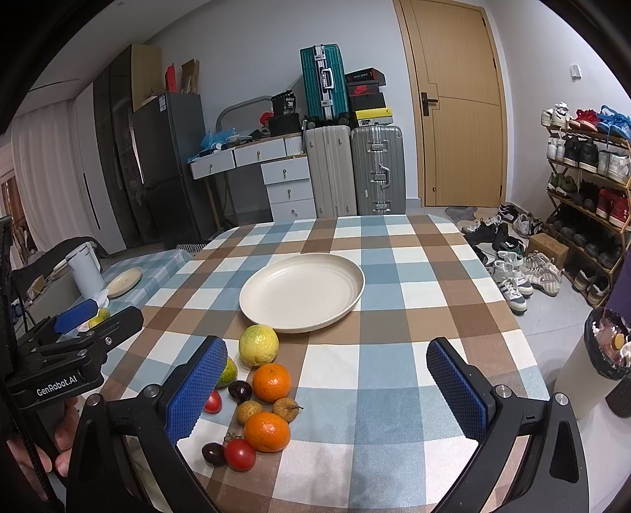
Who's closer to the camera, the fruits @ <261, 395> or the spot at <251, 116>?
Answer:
The fruits @ <261, 395>.
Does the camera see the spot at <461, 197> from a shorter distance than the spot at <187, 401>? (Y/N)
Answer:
N.
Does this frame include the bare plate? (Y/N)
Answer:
Y.
